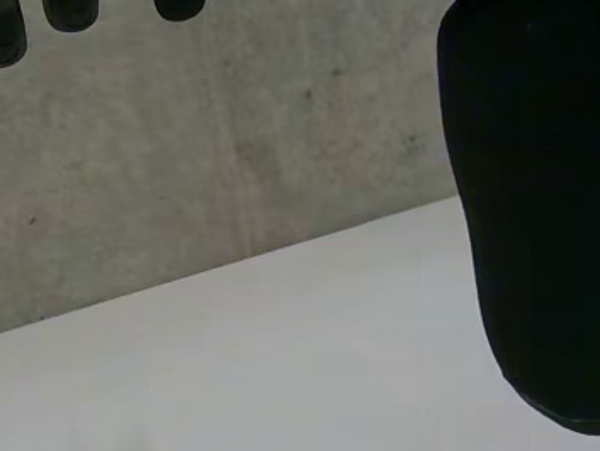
Question: Please verify whether the lens is less than 140 cm from the rough grey wall at 87,201.
Answer: yes

Question: Which lies at a shorter distance from the camera: the point at 519,438 or the point at 442,12? Tell me briefly.
Answer: The point at 519,438.

Question: Report the depth value at the point at 271,276. [centimetres] Tell me briefly.
Answer: Close to 64.8 cm.

Question: How much distance separates the camera from the point at 250,159? [centimetres] Tell me briefly.
Answer: 70.8 cm.

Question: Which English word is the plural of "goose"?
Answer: The plural of "goose" is "geese".

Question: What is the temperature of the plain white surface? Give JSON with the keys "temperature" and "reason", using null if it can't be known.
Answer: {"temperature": null, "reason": "A photo can't show how warm or cold the surface is."}

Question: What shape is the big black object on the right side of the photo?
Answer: Long, with a rounded end

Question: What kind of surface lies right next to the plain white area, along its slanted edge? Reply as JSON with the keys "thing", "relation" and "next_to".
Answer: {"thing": "mottled grey surface", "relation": "next to", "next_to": "plain white area"}

